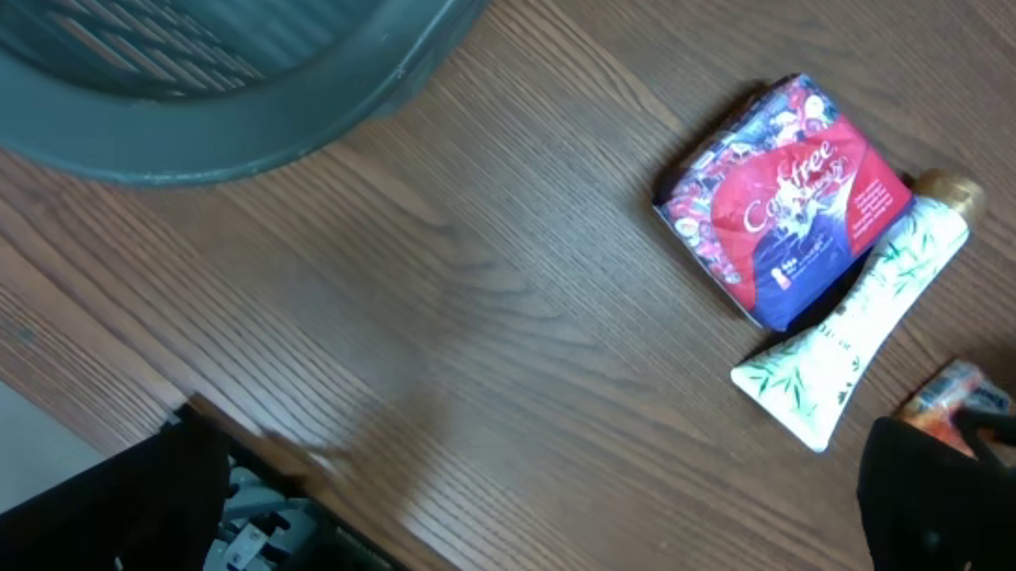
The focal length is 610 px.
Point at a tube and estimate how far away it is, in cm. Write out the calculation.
Location: (802, 376)
Endpoints: (774, 414), (972, 182)
Size in pixels = sqrt((972 - 774)**2 + (414 - 182)**2) = 305 px
True size ~ 21.6 cm
Distance = focal length * true size / size in pixels = 610 * 21.6 / 305 = 43.2 cm
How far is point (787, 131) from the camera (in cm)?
38.0
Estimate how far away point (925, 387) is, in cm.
45.9
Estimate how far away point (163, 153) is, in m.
0.176
